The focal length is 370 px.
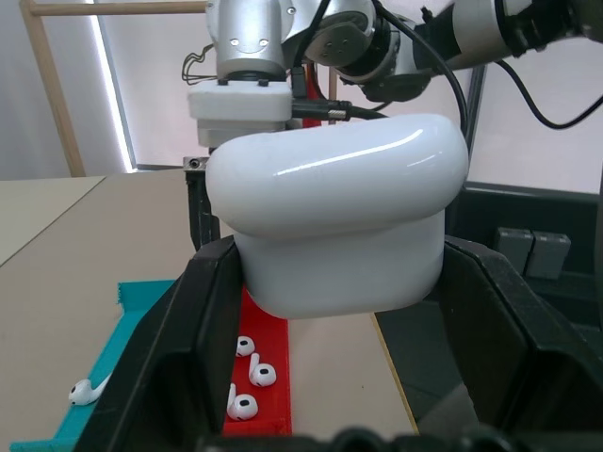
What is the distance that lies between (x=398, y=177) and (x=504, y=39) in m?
0.290

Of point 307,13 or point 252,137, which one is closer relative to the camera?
point 252,137

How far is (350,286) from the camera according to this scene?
0.090m

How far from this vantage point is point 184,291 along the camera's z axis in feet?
0.242

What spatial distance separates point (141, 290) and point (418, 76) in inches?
12.32

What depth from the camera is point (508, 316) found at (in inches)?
2.52

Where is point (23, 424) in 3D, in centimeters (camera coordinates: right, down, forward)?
(-16.7, 11.8, 22.1)

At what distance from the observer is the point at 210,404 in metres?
0.068

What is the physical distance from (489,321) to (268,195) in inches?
1.88

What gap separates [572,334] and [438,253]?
3.2 centimetres

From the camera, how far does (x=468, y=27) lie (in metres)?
0.293

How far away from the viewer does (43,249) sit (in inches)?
16.87

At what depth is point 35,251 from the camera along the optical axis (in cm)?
42.2

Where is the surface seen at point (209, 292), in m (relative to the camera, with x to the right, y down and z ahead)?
(-0.018, 0.013, 0.074)

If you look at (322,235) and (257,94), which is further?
(257,94)

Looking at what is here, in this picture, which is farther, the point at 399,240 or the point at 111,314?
the point at 111,314

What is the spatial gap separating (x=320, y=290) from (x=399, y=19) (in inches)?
12.11

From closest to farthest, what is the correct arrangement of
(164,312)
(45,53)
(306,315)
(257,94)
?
1. (164,312)
2. (306,315)
3. (257,94)
4. (45,53)

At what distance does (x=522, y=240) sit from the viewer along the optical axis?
0.825m

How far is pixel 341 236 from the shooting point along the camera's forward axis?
85 millimetres

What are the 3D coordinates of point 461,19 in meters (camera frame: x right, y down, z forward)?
(0.128, -0.168, 0.295)

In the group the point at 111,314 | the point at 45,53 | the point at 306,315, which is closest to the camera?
the point at 306,315
